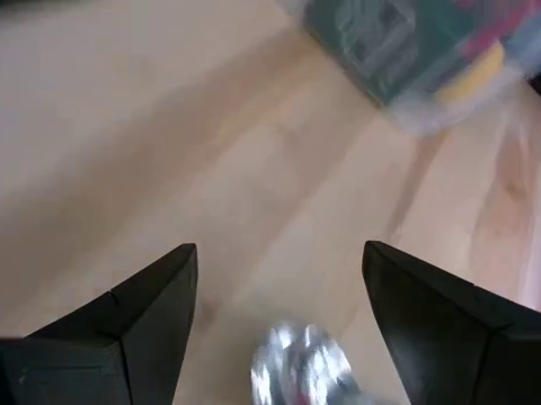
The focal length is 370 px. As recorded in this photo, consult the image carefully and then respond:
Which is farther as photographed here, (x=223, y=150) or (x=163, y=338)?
(x=223, y=150)

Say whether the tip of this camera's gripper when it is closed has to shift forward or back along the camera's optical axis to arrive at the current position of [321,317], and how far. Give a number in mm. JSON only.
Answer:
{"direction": "forward", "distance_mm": 44}

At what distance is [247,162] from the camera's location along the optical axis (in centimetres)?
16.9

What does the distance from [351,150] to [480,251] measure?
10.2cm

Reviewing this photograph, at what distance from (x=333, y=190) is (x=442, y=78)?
0.088 m

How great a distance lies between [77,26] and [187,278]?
0.134m

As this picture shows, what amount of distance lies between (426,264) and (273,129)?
115mm

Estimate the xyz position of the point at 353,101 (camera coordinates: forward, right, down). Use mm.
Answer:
(229, 51, -62)

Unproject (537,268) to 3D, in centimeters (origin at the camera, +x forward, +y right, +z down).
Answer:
(24.6, 17.4, 4.3)

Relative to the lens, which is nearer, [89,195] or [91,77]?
[89,195]

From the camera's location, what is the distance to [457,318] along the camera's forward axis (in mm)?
67

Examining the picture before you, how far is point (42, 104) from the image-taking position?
13.5 centimetres

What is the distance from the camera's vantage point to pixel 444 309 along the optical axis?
70 mm

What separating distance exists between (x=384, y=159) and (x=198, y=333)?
149mm

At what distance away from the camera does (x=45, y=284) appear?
0.111 m

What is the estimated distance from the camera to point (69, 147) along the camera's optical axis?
133 mm

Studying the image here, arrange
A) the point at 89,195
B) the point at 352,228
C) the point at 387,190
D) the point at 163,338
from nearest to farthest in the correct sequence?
1. the point at 163,338
2. the point at 89,195
3. the point at 352,228
4. the point at 387,190

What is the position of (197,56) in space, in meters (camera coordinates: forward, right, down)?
(0.184, -0.037, -0.074)

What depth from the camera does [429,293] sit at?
0.075 m

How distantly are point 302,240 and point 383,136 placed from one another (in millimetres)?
101

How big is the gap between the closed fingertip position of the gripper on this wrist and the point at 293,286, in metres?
0.047

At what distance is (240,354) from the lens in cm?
13.1

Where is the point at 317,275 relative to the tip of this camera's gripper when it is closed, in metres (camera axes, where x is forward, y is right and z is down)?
(0.052, 0.014, 0.013)

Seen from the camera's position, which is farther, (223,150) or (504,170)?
(504,170)

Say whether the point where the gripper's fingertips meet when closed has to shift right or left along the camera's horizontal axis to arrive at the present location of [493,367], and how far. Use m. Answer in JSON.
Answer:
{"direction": "right", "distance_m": 0.029}

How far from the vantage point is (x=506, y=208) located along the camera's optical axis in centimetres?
26.1

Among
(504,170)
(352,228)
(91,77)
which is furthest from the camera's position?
(504,170)
